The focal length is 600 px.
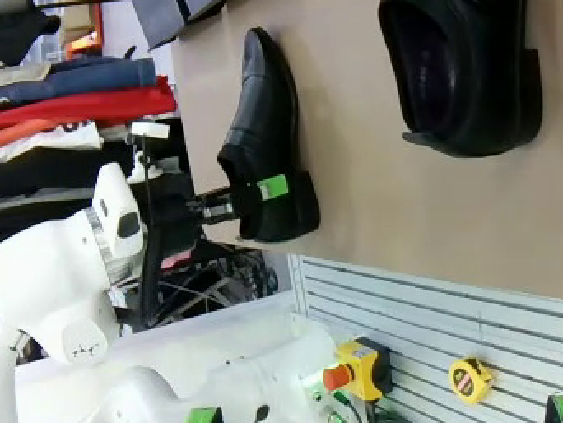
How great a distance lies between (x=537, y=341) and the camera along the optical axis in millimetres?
633

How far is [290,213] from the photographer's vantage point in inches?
28.62

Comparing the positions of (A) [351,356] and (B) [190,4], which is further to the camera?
(A) [351,356]

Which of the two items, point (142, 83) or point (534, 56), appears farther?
point (142, 83)

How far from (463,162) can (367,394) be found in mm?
522

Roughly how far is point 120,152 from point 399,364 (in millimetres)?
1310

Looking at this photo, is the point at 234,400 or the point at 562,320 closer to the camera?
the point at 562,320

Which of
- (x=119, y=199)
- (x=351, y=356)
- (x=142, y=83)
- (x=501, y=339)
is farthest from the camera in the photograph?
(x=142, y=83)

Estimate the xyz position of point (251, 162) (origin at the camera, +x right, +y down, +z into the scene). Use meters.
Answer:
(-0.037, -0.059, 0.714)

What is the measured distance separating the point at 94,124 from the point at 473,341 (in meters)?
1.476

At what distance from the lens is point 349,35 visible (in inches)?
24.15

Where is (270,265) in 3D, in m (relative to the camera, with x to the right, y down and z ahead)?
(-0.061, 0.296, 3.287)

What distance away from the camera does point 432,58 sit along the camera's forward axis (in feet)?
1.358

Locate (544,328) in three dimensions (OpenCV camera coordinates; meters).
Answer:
(0.293, 0.131, 0.620)

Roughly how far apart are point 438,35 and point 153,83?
66.36 inches

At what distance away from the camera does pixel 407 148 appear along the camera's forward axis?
0.567 meters

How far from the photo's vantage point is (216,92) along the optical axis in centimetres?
97.3

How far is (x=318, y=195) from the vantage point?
737 millimetres

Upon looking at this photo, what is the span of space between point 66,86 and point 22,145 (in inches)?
9.17

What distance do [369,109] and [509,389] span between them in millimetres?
390

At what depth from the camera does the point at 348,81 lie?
0.631 metres

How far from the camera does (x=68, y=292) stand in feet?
1.917

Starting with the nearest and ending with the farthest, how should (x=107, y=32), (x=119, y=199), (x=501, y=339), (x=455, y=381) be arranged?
(x=119, y=199)
(x=501, y=339)
(x=455, y=381)
(x=107, y=32)
